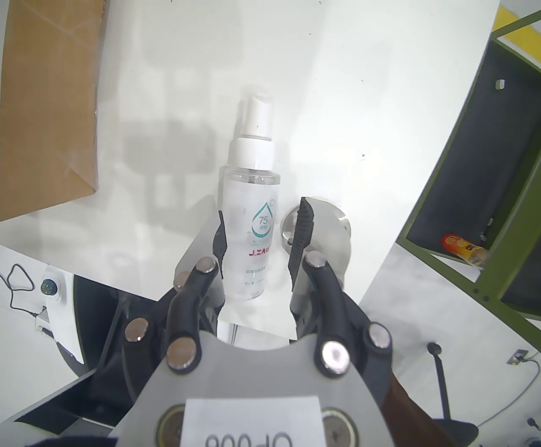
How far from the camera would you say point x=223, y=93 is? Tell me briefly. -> 14.7 centimetres or so.
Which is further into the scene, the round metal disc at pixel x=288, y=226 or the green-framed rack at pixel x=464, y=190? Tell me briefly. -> The green-framed rack is further away.
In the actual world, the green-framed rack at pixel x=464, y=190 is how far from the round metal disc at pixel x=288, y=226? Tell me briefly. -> Approximately 78.8 centimetres.
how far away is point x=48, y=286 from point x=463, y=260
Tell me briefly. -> About 126.9 centimetres apart.
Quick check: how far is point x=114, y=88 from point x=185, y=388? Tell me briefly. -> About 19.9 centimetres, straight-line.
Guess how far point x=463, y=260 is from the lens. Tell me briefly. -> Somewhere near 64.1 centimetres.
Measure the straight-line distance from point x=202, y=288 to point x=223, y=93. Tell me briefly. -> roughly 13.7 centimetres
